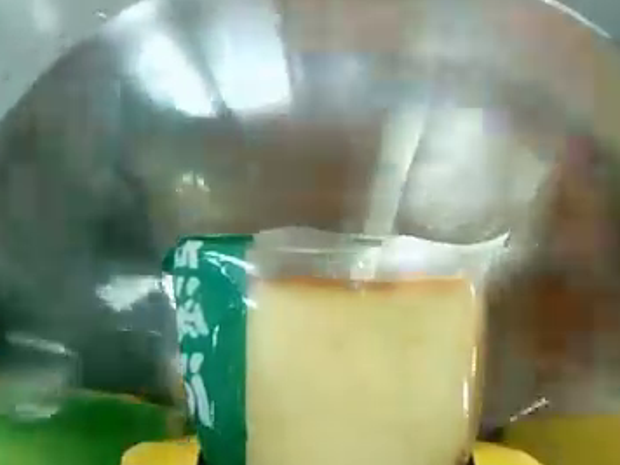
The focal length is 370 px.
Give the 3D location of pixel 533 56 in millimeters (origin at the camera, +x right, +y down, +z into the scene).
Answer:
(120, -103, 160)

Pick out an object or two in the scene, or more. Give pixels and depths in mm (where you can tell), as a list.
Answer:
- bowl (72, 286)
- bread (359, 425): 86 mm

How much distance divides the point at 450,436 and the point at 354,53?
0.517ft

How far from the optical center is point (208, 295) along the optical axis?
95 millimetres

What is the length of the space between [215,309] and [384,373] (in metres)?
0.048

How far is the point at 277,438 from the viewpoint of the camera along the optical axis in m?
0.085

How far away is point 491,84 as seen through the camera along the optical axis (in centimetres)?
15.8

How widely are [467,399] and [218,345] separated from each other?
0.230 feet

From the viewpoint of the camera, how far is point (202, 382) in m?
0.089

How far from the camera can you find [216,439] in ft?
0.280

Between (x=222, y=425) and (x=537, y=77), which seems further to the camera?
(x=537, y=77)

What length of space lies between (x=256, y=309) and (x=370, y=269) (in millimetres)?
32

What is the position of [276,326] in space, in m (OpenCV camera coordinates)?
(-0.009, 0.024, 0.094)

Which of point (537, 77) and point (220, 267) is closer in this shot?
point (220, 267)

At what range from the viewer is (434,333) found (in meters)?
0.093

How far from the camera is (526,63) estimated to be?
6.25 inches

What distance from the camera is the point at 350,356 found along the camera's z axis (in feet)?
0.301
